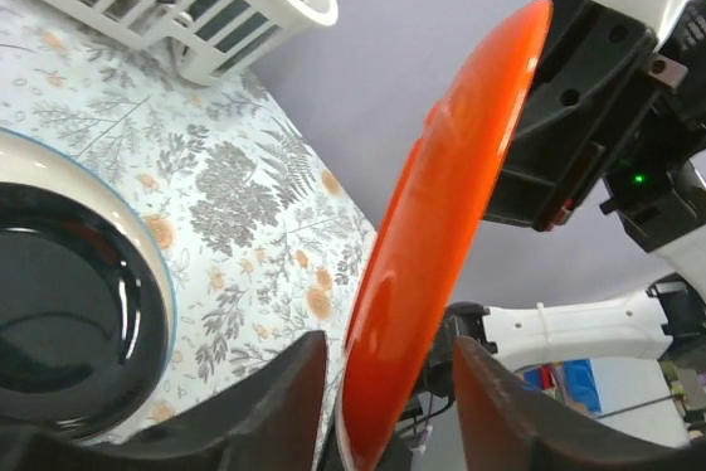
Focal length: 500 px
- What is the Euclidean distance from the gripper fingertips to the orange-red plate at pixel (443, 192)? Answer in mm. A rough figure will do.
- 66 mm.
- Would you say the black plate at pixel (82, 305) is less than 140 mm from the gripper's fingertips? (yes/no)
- No.
